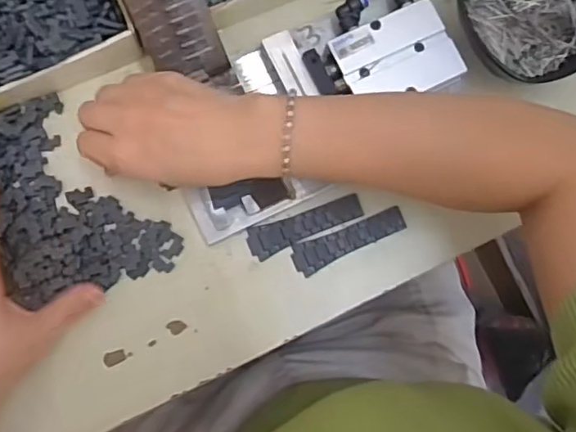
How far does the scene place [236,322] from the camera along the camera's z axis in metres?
0.424

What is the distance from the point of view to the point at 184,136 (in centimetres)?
35.9

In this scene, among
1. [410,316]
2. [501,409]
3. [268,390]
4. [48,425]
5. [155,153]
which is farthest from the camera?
[410,316]

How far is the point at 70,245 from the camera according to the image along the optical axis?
408 mm

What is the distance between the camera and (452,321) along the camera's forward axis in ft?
2.011

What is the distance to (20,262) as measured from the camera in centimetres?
40.1

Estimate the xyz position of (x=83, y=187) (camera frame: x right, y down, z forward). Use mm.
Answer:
(-144, -20, 426)

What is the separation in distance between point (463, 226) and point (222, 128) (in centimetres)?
22.0

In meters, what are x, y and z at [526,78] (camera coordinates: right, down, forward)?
(0.176, -0.101, 0.439)

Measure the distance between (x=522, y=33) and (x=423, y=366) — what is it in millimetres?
307

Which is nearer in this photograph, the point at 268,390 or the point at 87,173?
the point at 87,173

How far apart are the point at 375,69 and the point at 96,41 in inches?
7.52

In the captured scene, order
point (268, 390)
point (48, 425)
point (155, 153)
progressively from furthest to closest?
point (268, 390) > point (48, 425) > point (155, 153)

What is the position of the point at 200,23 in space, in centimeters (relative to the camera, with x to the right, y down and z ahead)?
(-5.9, -13.0, 40.6)

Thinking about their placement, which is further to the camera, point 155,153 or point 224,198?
point 224,198

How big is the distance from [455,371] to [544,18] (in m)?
0.318

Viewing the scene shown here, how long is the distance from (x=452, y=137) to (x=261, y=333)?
188 mm

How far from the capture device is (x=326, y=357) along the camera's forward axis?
0.567 meters

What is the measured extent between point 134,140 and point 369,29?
0.595ft

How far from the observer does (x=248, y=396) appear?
530 millimetres

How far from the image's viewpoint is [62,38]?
397 mm

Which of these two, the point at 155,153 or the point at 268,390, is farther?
the point at 268,390

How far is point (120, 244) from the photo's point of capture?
41.9 centimetres
